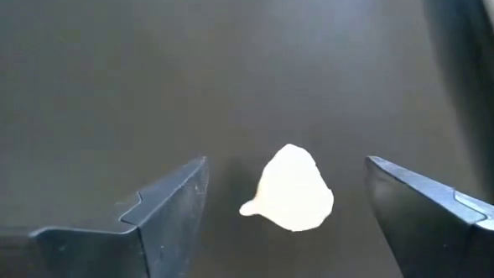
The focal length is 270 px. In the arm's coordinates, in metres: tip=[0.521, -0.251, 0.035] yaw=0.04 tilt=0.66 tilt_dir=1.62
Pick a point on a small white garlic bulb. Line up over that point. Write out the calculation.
Small white garlic bulb: at (289, 196)
Where the gripper would land: (291, 177)
Error right in the picture ~ -0.001 m
Error up in the picture ~ -0.008 m
Picture right, in the arm's axes = (cos(yaw), sin(yaw)) = (cos(0.04), sin(0.04)) = (0.999, 0.040)
Picture up, in the arm's axes = (-sin(yaw), cos(yaw)) = (-0.040, 0.999)
Move = error right * picture right + error up * picture up = -0.001 * (0.999, 0.040) + (-0.008) * (-0.040, 0.999) = (-0.001, -0.008) m
New position = tip + move = (0.521, -0.251) + (-0.001, -0.008) = (0.520, -0.259) m
Length of the move = sqrt((-0.001)**2 + (-0.008)**2) = 0.008 m
Lined up before the move (within 0.02 m)? 0.008 < 0.02, so yes
